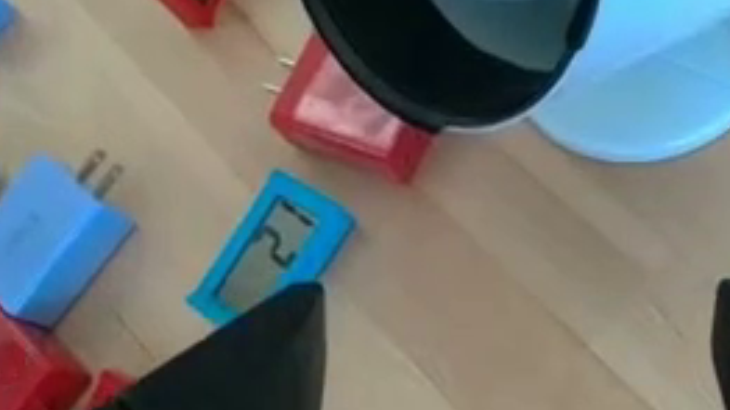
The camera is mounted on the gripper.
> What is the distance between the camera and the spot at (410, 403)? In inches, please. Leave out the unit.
12.8
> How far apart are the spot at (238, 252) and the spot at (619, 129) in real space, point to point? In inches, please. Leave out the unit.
6.0
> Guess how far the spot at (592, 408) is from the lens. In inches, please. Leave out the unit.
11.9
